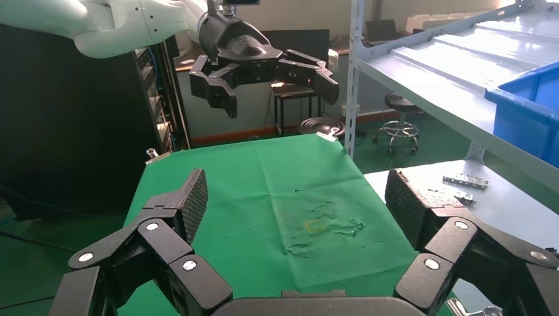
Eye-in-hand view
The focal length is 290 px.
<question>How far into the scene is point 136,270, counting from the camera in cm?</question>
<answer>Approximately 9.5 centimeters.</answer>
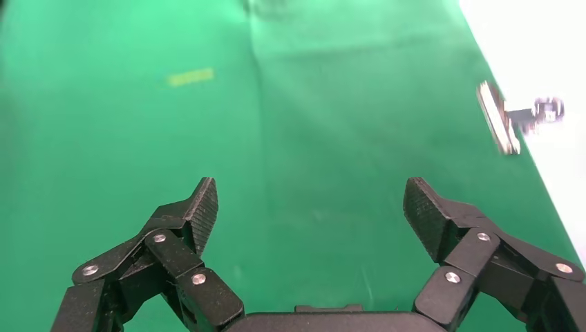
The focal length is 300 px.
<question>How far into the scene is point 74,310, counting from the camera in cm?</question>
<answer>Approximately 7.3 centimeters.</answer>
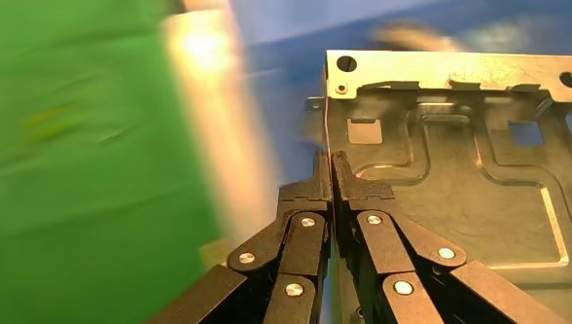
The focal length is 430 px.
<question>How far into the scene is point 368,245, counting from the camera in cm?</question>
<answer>Approximately 10.1 centimeters.</answer>
